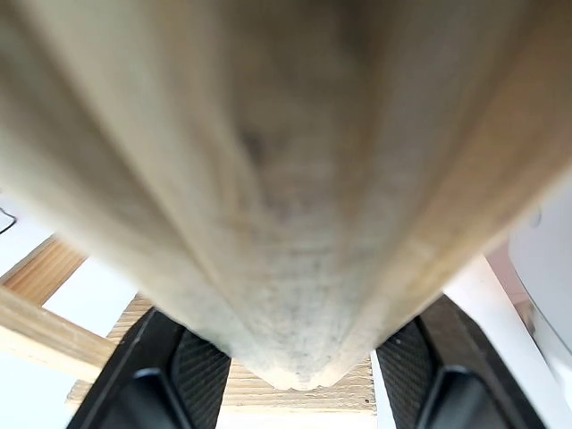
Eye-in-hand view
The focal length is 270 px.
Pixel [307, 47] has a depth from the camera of 0.032 m.
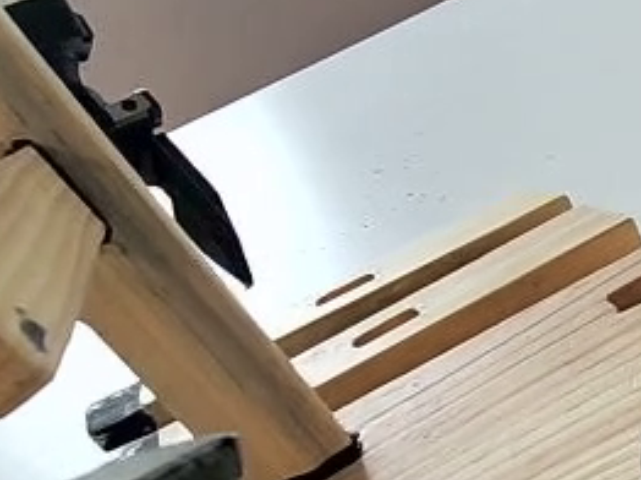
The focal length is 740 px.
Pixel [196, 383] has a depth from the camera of 0.209 m.
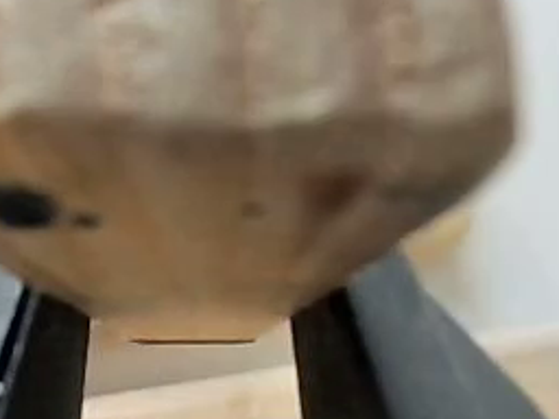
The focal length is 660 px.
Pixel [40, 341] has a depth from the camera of 0.068 m.
